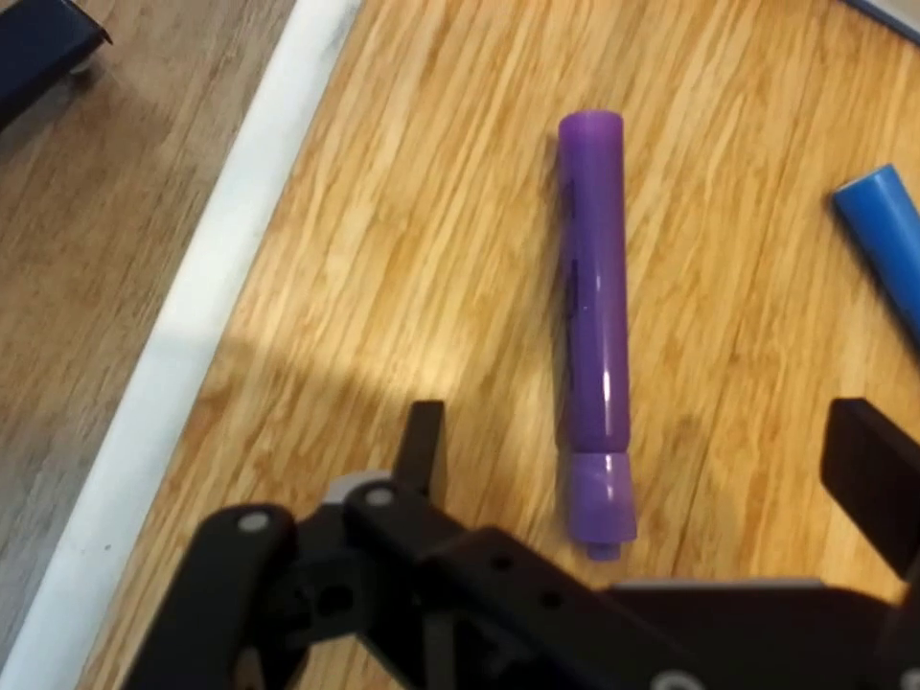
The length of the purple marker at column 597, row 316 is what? Roughly 12.1 centimeters at its longest.
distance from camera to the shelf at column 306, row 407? The shelf at column 306, row 407 sits about 18.3 centimeters away.
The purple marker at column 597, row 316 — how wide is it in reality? 1.6 centimeters, roughly.
